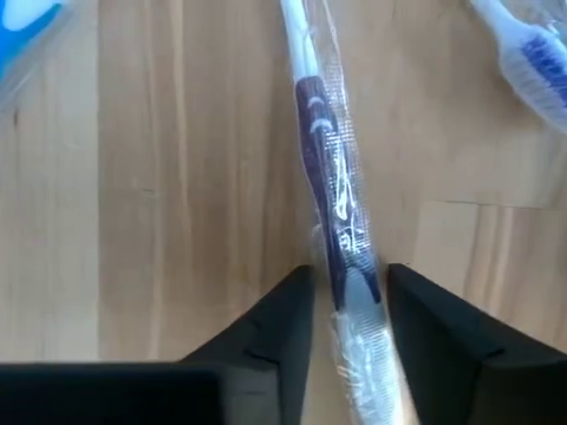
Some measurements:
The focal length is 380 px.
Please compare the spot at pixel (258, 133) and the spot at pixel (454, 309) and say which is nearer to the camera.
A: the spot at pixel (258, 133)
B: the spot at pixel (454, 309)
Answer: B: the spot at pixel (454, 309)
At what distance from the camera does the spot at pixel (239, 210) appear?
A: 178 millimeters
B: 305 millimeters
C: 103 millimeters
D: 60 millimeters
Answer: C: 103 millimeters
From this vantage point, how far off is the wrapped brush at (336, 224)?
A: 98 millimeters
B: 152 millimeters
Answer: A: 98 millimeters
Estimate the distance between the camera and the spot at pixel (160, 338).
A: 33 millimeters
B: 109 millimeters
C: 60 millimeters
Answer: B: 109 millimeters
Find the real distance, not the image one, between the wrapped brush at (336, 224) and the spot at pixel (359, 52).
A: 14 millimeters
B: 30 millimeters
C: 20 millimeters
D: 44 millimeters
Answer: D: 44 millimeters
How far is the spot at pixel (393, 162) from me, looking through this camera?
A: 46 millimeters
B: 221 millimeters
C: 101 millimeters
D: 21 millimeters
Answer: C: 101 millimeters
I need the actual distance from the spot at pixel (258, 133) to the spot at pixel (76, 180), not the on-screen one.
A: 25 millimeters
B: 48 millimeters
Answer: B: 48 millimeters
